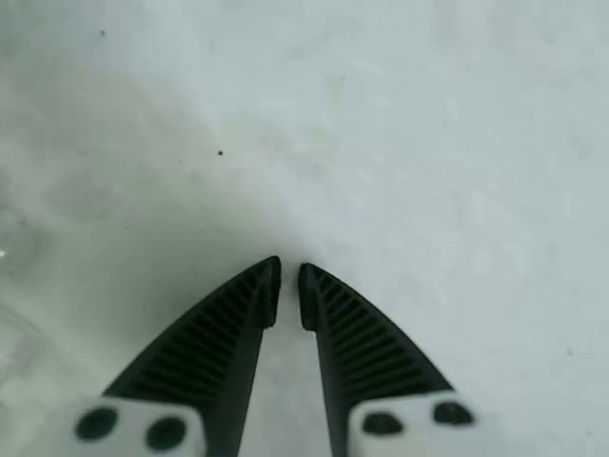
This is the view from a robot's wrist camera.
<question>Point x=357, y=370 is how far from the camera (inches)?</question>
<answer>4 inches</answer>
<question>Say the depth of point x=385, y=71. Report lengths in inches.</question>
<answer>5 inches</answer>
<question>Which sits closer to the camera, point x=287, y=253 or point x=183, y=379, in this frame?</question>
<answer>point x=183, y=379</answer>
<question>How far into the scene is point x=122, y=147, counting from the camera (inches)?</question>
<answer>5 inches</answer>
<question>Find the distance between point x=210, y=312 and the camera. Report lengths in inches.</question>
<answer>4 inches</answer>
<question>Report the depth value at point x=372, y=291. Report lengths in inches.</question>
<answer>5 inches</answer>
